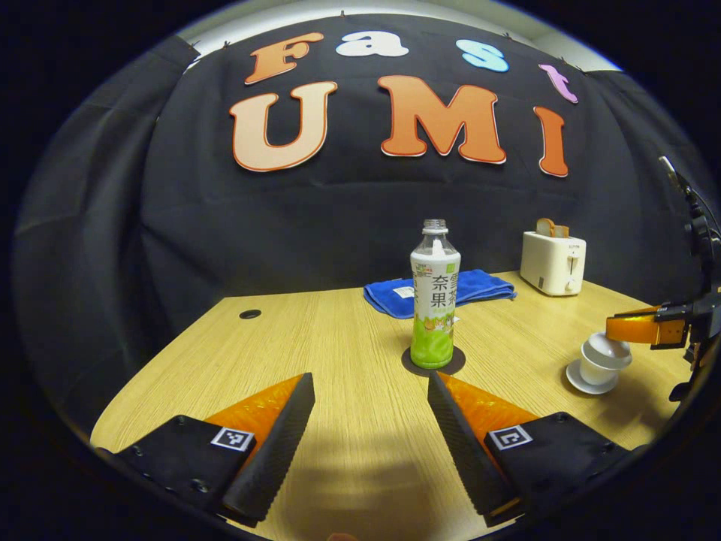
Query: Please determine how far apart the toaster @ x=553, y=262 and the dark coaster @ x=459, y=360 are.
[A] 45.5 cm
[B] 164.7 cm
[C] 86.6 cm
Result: A
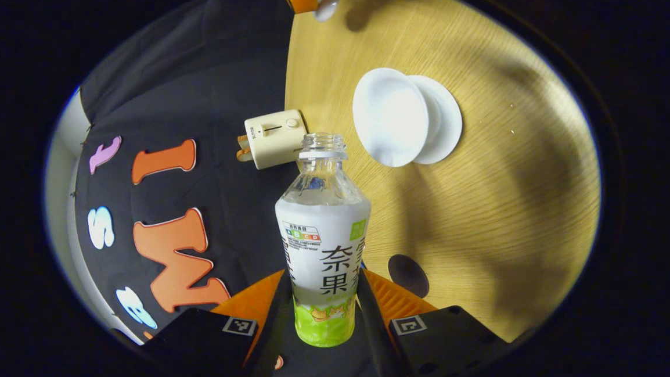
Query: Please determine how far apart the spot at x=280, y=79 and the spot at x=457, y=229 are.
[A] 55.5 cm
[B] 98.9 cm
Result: B
